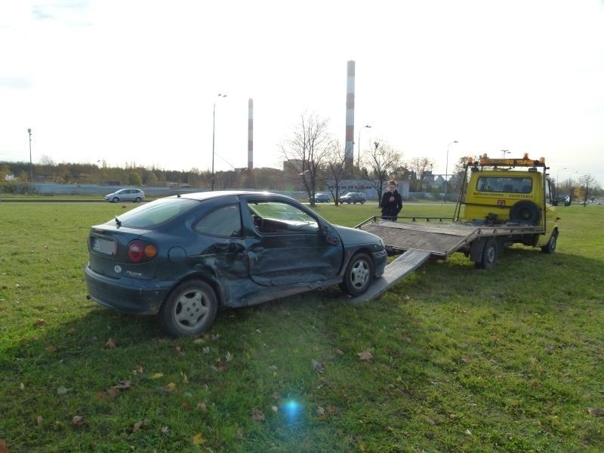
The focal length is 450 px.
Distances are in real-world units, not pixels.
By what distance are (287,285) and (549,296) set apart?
429 centimetres

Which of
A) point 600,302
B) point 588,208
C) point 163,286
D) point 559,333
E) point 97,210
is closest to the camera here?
point 163,286

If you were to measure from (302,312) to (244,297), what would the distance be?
0.92 meters

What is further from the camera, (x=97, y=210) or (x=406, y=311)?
(x=97, y=210)

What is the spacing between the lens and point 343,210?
108 feet

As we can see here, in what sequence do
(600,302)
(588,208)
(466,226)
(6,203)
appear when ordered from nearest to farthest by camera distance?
(600,302) → (466,226) → (6,203) → (588,208)

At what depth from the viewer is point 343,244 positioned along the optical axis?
235 inches

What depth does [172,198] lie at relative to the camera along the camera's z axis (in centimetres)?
534

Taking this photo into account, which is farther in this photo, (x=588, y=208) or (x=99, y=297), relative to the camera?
(x=588, y=208)

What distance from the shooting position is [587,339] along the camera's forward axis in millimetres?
5090

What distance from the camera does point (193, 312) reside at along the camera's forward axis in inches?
179

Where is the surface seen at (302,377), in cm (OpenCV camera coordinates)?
(0, 129, 383)

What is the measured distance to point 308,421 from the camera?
3.22m

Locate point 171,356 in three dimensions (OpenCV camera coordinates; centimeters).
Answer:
(-117, 117, 406)

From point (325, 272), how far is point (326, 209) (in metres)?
27.6

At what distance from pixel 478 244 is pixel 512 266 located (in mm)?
1164

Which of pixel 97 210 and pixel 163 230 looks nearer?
pixel 163 230

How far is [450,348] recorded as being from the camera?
461 cm

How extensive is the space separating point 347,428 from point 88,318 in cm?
327

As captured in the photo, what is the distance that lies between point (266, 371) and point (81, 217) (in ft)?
51.9

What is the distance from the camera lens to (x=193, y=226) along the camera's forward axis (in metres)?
4.58

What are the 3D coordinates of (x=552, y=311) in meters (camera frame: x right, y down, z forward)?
(3.38, 1.15, 6.09)

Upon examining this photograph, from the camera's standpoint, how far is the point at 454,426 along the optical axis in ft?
10.6
